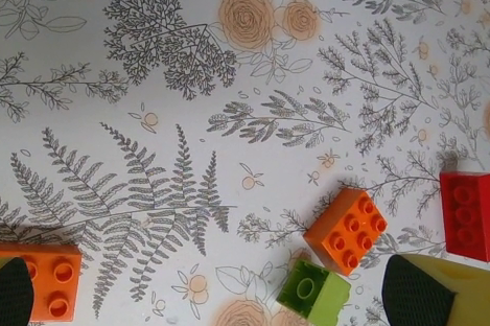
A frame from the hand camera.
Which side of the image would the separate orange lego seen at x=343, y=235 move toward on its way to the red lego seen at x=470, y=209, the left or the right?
right

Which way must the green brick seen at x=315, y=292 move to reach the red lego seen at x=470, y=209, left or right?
right

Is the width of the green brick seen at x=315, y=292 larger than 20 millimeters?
Yes.

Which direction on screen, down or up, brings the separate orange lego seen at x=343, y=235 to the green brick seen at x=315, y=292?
down

